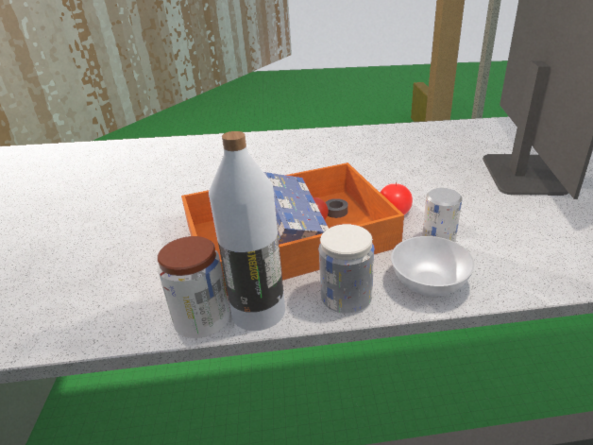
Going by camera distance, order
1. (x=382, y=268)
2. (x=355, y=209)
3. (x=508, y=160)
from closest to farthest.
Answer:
(x=382, y=268)
(x=355, y=209)
(x=508, y=160)

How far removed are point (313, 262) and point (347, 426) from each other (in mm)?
802

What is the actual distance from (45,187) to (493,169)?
3.716 ft

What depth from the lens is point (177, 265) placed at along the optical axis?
0.661 metres

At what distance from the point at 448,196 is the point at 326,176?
32.7cm

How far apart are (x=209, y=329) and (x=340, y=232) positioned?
25.2cm

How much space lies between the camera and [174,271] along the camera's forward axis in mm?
661

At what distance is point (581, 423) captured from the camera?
31.0 centimetres

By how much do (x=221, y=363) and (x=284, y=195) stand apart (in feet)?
3.207

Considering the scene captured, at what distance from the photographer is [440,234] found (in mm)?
828

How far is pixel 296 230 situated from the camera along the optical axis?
0.815m

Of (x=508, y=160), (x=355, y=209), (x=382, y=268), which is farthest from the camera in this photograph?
(x=508, y=160)

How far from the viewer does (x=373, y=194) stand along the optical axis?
95.4 centimetres

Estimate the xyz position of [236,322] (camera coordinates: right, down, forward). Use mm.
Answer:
(-95, 161, 746)

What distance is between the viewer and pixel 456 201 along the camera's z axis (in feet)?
2.615

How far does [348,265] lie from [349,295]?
0.059 metres

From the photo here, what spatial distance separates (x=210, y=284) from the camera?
0.686 metres

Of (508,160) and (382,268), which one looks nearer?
(382,268)

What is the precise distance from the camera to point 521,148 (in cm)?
106.0

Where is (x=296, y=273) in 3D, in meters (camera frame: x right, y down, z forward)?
(0.000, 0.093, 0.838)

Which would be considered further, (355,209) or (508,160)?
(508,160)

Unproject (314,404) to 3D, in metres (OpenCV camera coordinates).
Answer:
(0.061, 0.590, 1.478)
